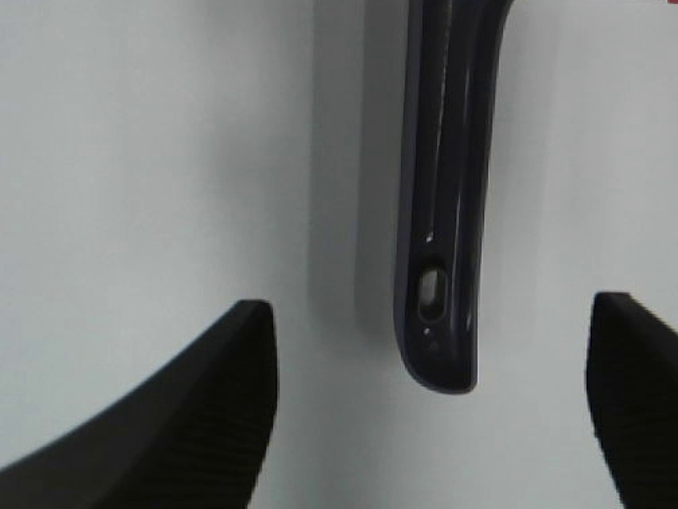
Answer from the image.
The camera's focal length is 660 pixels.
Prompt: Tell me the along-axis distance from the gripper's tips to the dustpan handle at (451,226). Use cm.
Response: Looks like 12.8 cm.

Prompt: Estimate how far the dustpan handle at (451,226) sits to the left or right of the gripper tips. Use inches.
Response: 0.4 in right, approximately.

